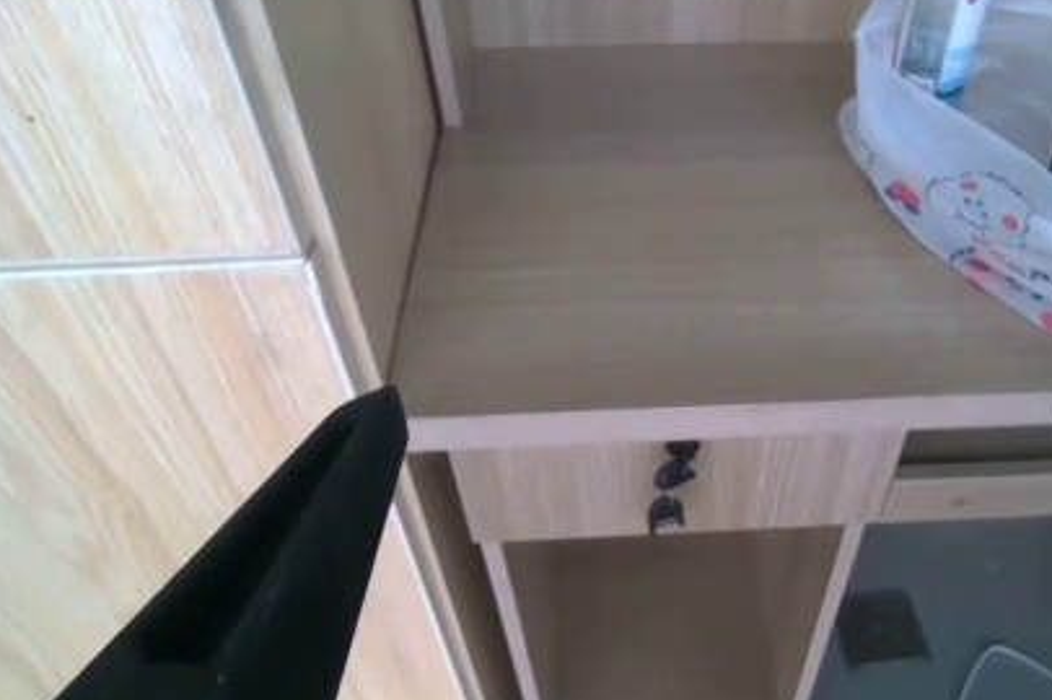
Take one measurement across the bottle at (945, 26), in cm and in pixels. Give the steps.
Actual span: about 4.9 cm
Edge pixels: (905, 17), (978, 34)
Span in pixels = sqrt((978 - 905)^2 + (34 - 17)^2) = 75 px
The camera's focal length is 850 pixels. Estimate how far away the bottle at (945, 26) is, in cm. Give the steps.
Depth = focal length * actual span / span in pixels = 850 * 4.9 / 75 = 55.5 cm
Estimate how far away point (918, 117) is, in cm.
54.1
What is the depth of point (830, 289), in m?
0.552
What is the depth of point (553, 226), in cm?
59.0
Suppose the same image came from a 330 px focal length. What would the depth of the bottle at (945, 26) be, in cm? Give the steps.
Depth = focal length * actual span / span in pixels = 330 * 4.9 / 75 = 21.6 cm
